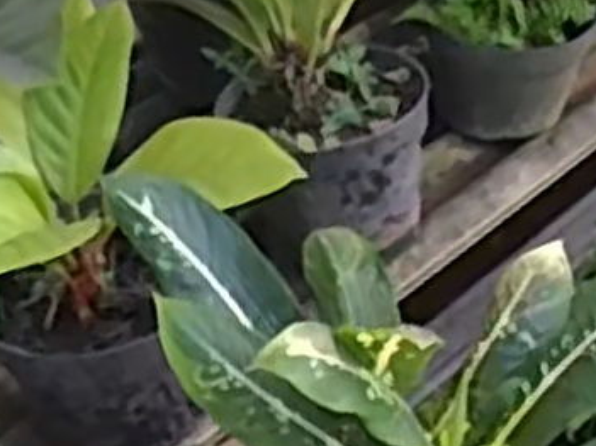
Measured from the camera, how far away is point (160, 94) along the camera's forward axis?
4.506 feet

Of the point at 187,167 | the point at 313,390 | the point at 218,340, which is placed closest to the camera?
the point at 313,390

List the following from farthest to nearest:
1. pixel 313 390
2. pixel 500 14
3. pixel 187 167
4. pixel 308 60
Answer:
pixel 500 14
pixel 308 60
pixel 187 167
pixel 313 390

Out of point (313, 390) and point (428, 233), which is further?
point (428, 233)

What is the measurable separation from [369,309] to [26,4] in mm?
337

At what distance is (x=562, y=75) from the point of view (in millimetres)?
1244

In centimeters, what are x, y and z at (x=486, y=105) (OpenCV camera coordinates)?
(19.1, -11.9, 128.5)

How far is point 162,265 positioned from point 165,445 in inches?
9.36

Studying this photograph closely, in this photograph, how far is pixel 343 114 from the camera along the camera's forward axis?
1.124 meters

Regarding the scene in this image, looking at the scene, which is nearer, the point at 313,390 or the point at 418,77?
the point at 313,390

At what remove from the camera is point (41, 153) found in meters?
0.913

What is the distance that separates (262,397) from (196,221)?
5.95 inches

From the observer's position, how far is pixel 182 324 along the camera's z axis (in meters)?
0.702

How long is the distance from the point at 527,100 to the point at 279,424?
0.649 metres

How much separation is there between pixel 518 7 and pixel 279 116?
26.3 centimetres

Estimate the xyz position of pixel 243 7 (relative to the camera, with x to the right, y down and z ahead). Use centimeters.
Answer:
(-4.7, -18.6, 110.1)

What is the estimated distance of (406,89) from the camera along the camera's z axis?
1136 mm

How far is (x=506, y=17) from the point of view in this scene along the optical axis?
1.222 metres

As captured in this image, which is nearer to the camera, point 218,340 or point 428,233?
point 218,340

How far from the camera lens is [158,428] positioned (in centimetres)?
97.3

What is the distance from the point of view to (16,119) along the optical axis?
90.8 centimetres

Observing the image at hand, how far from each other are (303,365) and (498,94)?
697 mm

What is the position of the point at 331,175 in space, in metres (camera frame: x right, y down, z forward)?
(0.029, -0.040, 1.082)
